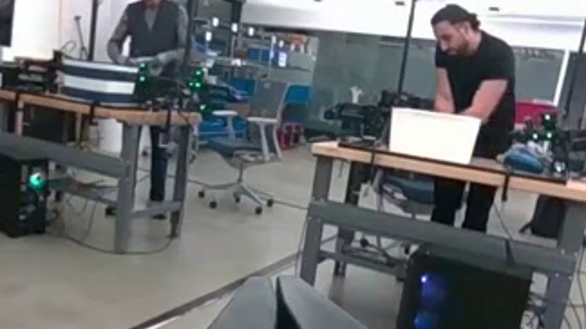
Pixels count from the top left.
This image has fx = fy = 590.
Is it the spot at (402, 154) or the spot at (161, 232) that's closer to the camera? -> The spot at (402, 154)
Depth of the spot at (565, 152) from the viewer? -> 1.96 m
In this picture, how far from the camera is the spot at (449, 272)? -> 2.00 m
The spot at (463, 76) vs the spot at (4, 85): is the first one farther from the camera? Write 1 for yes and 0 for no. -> 0
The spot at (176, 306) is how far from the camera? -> 2.29 m
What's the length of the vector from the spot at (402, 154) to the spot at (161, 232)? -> 1.65 m
